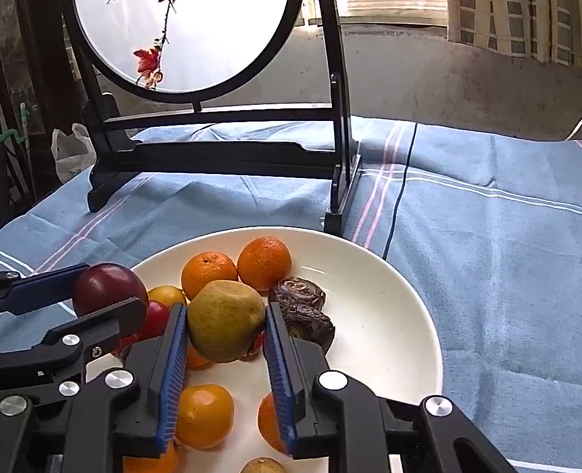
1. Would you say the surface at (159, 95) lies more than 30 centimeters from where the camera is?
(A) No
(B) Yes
B
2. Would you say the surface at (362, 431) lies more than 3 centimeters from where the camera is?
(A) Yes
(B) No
A
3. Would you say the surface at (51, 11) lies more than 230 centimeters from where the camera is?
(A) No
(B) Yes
A
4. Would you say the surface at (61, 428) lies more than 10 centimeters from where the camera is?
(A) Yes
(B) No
B
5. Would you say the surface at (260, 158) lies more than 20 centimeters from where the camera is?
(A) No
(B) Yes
B
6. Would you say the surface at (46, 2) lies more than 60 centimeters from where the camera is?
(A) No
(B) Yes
B
